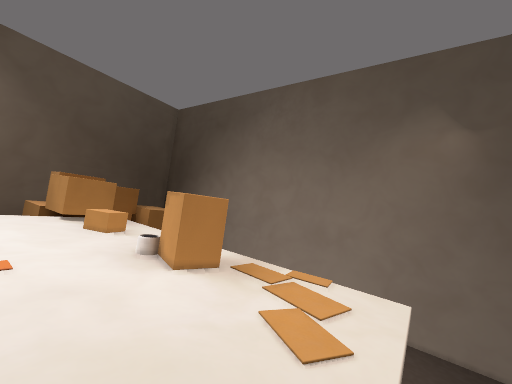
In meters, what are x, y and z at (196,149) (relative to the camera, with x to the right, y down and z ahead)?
(-1.107, -0.791, 4.308)

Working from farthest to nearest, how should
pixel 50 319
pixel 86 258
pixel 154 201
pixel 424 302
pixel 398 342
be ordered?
1. pixel 154 201
2. pixel 424 302
3. pixel 86 258
4. pixel 398 342
5. pixel 50 319

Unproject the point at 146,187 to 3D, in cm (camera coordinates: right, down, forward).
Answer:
(-207.3, -8.5, 438.3)

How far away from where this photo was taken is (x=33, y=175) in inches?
122.73

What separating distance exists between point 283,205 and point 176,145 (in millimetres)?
2788

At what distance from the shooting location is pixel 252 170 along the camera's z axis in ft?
11.39

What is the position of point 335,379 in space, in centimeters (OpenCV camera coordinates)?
(17.1, 40.3, 49.7)

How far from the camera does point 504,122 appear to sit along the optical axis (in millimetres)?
1954

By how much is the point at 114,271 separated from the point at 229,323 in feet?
1.92

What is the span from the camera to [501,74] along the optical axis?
6.569 ft

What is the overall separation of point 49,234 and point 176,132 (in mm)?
3663

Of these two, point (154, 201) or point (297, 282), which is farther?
point (154, 201)

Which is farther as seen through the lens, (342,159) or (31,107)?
(31,107)

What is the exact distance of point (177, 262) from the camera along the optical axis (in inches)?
42.35

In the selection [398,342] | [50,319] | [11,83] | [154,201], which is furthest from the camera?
[154,201]

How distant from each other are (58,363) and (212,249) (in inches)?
29.68

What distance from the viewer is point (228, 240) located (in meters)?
3.58

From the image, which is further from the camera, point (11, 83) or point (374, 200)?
point (11, 83)

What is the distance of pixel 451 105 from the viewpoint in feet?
7.14

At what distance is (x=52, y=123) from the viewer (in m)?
3.23

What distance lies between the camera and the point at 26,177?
3.06m

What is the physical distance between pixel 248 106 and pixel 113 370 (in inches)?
144.13

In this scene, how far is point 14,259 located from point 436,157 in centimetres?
302.8
